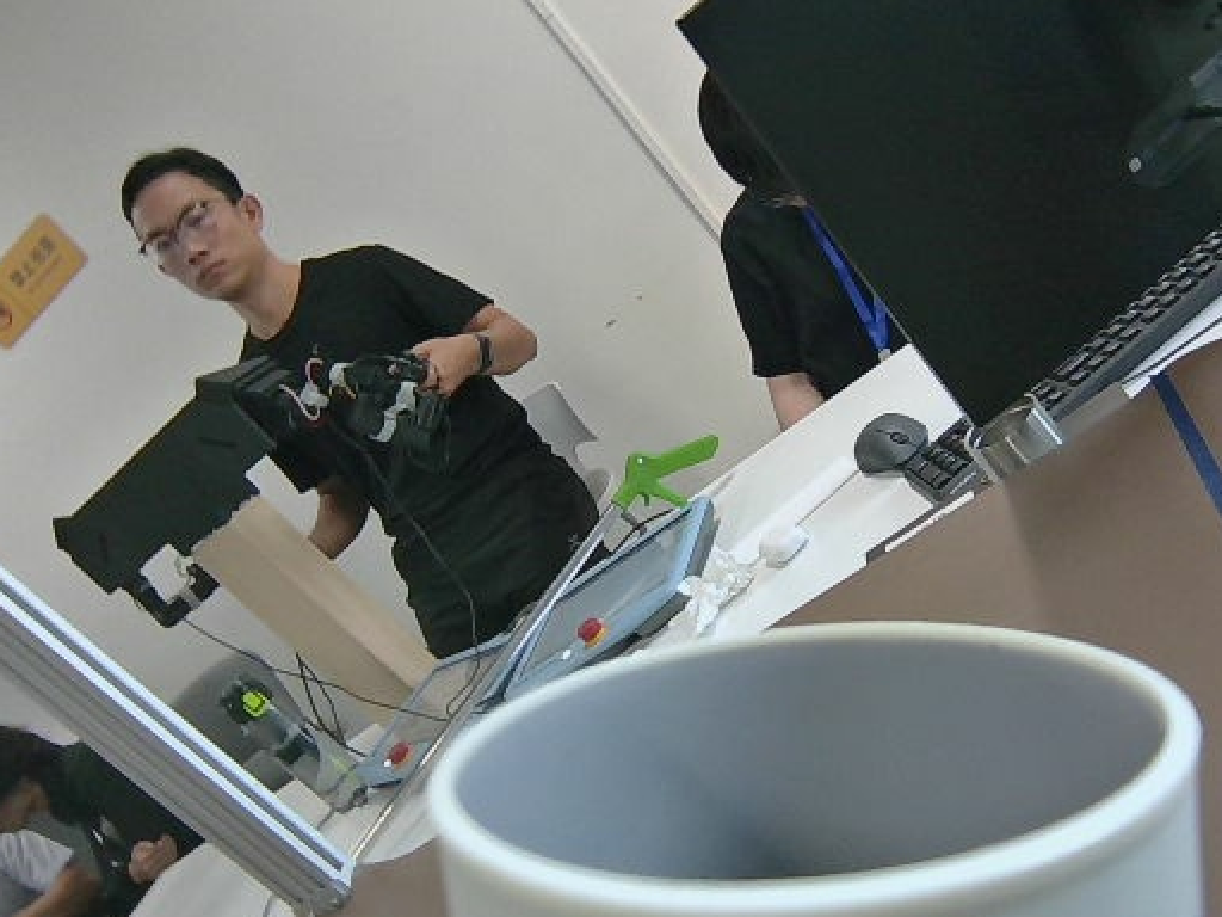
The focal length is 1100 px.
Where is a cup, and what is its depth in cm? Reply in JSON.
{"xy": [862, 841], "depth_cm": 16.1}
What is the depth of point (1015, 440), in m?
0.734
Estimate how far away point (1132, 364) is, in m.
0.931
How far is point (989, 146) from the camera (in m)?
0.673
